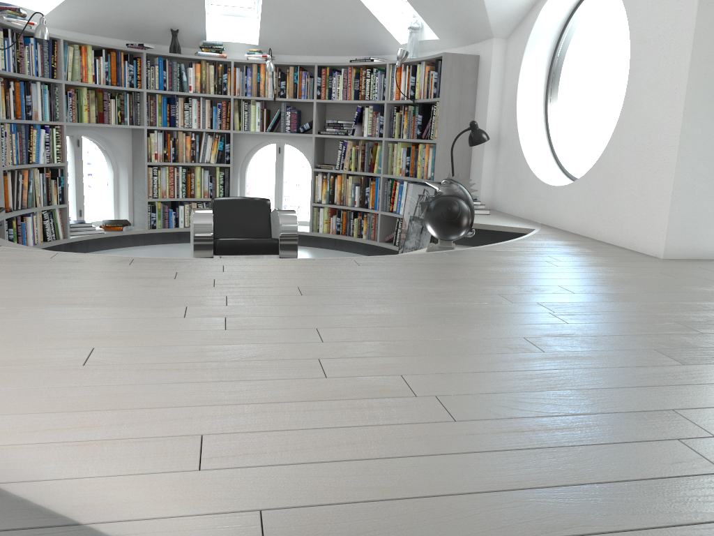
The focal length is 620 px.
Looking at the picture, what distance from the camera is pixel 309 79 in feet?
22.5

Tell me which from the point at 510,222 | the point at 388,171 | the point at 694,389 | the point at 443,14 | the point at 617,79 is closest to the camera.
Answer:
the point at 694,389

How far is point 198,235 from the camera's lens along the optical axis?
15.6 ft

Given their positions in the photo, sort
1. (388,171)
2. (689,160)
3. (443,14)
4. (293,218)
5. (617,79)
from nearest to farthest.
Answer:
(689,160), (293,218), (443,14), (388,171), (617,79)

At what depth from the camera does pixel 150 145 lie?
6607 mm

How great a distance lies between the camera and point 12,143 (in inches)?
203

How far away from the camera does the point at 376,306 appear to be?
2185 millimetres

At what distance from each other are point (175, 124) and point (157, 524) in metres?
6.36

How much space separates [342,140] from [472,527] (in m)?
6.16

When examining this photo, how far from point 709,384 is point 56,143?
5725 millimetres

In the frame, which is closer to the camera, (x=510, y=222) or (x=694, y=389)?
(x=694, y=389)

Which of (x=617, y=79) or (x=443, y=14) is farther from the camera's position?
(x=617, y=79)

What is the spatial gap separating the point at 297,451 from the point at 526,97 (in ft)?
15.1

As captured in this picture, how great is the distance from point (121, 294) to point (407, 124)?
4.49m

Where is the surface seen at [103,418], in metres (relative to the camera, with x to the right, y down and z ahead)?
(-0.51, 0.34, 1.25)

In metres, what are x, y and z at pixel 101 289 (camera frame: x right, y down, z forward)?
(-0.92, 0.14, 2.23)

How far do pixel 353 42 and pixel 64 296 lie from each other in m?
5.31

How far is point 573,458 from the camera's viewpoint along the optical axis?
1.18 metres

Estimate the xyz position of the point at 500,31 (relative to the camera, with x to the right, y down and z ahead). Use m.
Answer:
(1.21, -1.83, 5.21)

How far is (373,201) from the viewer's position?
21.9ft

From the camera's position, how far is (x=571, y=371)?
1.64 m

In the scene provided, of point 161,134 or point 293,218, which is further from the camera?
point 161,134

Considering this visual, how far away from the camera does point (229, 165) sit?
7012 mm
